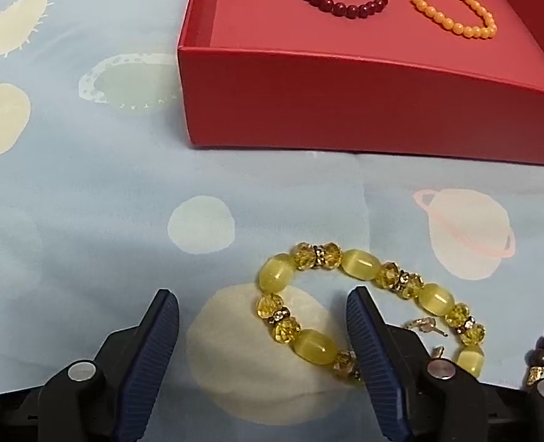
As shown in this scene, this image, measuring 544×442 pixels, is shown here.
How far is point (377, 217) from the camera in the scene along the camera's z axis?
145 mm

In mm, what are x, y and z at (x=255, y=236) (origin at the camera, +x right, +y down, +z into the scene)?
(-6, 6, 138)

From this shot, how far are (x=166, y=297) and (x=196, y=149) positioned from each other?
6.5 cm

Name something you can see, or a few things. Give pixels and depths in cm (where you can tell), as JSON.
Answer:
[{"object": "light blue planet-print cloth", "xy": [41, 163], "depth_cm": 14.4}, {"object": "red box", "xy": [386, 113], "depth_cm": 13.4}, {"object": "yellow bead bracelet", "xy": [323, 289]}, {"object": "orange bead bracelet", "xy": [452, 12]}]

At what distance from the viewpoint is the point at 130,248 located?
0.132 meters

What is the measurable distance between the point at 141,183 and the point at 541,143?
179mm

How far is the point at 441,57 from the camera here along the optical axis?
194 mm

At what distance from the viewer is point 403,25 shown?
0.205 metres

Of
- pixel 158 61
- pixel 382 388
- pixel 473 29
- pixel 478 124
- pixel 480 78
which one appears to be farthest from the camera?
pixel 473 29

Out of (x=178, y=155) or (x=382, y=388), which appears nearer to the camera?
(x=382, y=388)

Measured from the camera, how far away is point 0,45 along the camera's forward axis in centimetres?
17.8

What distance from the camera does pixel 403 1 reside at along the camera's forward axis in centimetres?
21.9

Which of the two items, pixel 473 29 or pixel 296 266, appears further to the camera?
pixel 473 29

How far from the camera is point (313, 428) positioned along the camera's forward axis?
0.362 ft

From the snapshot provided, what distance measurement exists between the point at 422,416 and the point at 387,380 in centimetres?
1.4

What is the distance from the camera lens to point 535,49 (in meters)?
0.213

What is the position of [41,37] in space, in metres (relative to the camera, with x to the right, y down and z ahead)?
(-0.137, -0.107, 0.181)

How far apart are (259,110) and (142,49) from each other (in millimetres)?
90
